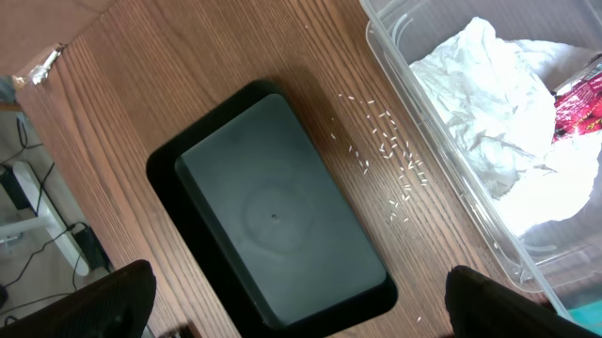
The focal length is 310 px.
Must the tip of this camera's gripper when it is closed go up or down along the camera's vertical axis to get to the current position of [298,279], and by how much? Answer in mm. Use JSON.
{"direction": "down", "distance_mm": 98}

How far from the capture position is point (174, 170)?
0.386 meters

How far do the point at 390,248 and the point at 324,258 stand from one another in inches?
3.03

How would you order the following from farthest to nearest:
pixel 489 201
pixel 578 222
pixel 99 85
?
pixel 99 85
pixel 578 222
pixel 489 201

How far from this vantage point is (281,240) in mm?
367

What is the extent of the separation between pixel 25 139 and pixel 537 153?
2146 millimetres

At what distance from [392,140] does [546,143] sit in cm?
13.1

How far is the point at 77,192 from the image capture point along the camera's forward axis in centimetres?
43.3

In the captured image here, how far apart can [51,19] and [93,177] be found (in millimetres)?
202

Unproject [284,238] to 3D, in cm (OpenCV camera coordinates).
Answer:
(-2.1, 8.1, 36.6)

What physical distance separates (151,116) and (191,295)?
0.242 meters

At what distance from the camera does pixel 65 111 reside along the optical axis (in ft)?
1.384

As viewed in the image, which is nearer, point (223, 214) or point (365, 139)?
point (365, 139)

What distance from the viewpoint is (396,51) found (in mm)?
259

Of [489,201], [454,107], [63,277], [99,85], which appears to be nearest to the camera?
[489,201]

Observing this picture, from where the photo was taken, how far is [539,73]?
0.268 m

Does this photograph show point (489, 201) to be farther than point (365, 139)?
No

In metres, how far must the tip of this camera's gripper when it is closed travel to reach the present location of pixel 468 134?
0.207

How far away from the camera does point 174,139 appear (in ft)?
1.171

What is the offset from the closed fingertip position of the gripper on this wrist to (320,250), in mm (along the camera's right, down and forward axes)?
(22, 60, 262)

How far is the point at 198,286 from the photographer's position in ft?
1.328

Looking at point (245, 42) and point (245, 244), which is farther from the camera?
point (245, 244)

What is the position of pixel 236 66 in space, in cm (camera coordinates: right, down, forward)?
(-7.7, -12.2, 35.7)

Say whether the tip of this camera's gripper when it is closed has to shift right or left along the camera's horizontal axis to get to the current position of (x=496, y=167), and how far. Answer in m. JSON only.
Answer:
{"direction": "right", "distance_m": 0.143}

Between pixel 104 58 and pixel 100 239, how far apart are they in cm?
25.1

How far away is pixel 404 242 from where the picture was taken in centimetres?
33.6

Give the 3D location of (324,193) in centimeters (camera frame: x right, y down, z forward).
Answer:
(2.5, 2.7, 34.9)
